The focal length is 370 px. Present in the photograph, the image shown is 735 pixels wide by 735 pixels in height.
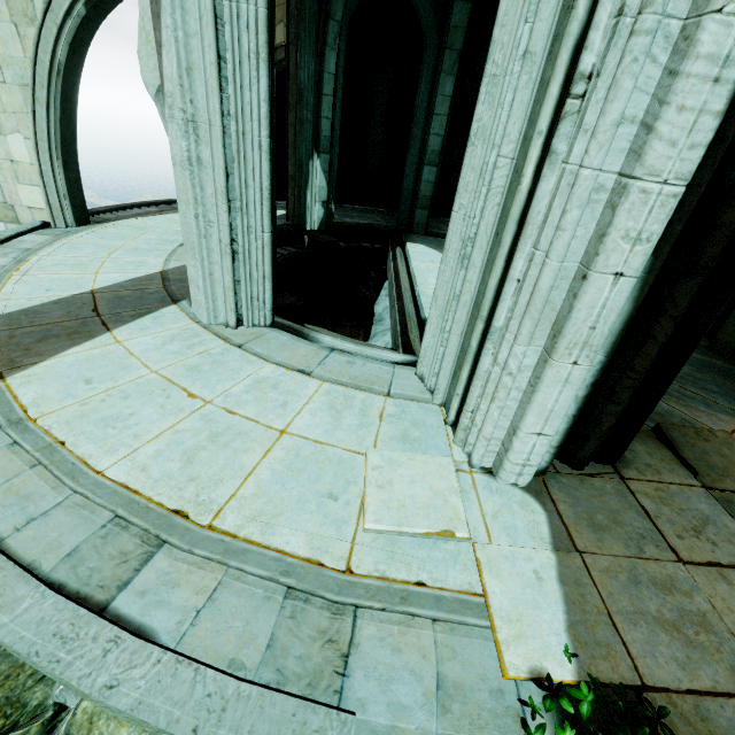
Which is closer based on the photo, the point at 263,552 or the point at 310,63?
the point at 263,552

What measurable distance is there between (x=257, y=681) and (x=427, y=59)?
12684 millimetres

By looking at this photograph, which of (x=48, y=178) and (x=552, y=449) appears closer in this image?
(x=552, y=449)

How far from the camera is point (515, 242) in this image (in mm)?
2832

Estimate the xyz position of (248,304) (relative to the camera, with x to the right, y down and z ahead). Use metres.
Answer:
(-1.58, -0.83, 4.89)

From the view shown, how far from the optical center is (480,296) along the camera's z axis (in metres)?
3.27

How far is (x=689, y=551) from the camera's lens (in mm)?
2830

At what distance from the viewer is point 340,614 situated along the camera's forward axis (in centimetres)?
219

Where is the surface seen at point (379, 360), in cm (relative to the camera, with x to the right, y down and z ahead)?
(16, -10, 473)

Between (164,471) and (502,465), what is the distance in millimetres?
2765

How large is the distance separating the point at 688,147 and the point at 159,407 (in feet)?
13.9

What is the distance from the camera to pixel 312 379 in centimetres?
420

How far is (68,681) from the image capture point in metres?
1.73

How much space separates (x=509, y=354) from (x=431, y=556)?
156 centimetres

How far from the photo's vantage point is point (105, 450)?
300cm

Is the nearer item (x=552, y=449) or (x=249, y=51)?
(x=552, y=449)

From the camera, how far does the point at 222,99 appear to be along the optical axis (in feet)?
12.1

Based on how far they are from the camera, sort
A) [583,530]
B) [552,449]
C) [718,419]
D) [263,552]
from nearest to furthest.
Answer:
[263,552] → [583,530] → [552,449] → [718,419]

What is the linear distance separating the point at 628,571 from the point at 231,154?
521 centimetres

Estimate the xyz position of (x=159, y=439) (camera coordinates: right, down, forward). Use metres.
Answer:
(-1.80, 0.62, 3.17)

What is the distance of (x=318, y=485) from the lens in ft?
9.74

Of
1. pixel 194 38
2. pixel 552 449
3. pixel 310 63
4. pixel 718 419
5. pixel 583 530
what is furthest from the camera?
pixel 310 63

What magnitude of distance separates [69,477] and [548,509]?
3.76m
